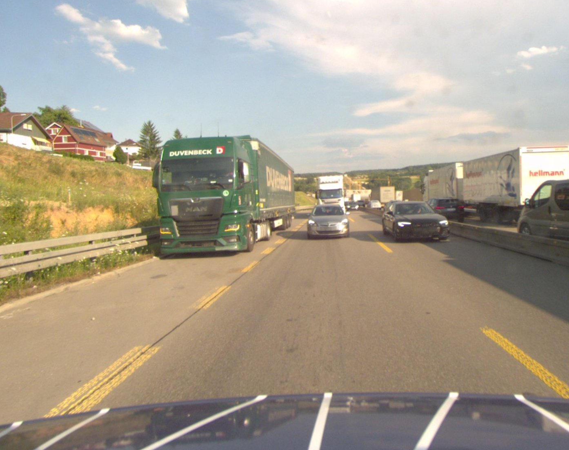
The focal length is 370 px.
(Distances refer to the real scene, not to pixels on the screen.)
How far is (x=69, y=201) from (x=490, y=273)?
18.9 m

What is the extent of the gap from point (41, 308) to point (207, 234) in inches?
181

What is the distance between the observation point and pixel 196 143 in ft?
37.1

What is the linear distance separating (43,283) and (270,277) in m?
4.48

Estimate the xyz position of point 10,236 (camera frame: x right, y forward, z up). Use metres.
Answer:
(-7.82, 11.91, -0.29)

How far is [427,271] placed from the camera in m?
8.10

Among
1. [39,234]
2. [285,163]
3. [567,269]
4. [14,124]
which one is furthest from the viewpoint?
[14,124]

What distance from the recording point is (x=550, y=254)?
25.3 feet

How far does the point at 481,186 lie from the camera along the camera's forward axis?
66.4 ft

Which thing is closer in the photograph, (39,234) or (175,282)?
(175,282)

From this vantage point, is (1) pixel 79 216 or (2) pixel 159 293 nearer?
(2) pixel 159 293

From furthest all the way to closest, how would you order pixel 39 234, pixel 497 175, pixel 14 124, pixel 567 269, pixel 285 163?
1. pixel 14 124
2. pixel 285 163
3. pixel 497 175
4. pixel 39 234
5. pixel 567 269

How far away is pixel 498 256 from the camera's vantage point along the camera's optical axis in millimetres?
9536

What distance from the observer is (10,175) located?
117ft

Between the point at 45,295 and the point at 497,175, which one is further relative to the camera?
the point at 497,175

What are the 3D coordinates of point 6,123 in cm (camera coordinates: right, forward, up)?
(-4784, 7087, 1785)

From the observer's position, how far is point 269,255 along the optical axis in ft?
39.8

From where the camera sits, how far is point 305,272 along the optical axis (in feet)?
28.9

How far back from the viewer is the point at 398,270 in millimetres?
8386

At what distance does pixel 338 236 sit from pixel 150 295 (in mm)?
8703

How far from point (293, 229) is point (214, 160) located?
40.6 ft

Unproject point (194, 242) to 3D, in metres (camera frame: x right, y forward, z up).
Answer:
(-2.44, 11.03, -0.49)

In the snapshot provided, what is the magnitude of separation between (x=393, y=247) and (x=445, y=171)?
687 inches
